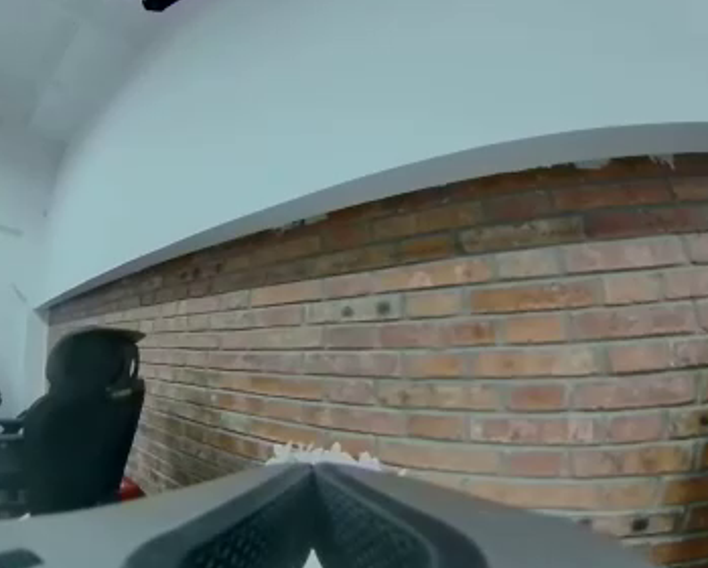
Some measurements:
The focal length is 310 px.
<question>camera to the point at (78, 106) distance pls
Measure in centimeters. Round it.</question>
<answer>192 centimeters</answer>
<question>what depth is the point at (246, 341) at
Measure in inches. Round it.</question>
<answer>31 inches</answer>
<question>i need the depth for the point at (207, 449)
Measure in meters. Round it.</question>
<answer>0.79 meters</answer>
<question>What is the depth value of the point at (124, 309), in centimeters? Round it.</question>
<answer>118 centimeters</answer>
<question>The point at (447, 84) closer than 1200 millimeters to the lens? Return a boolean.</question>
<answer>true</answer>
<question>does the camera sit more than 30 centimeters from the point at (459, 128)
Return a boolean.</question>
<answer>true</answer>
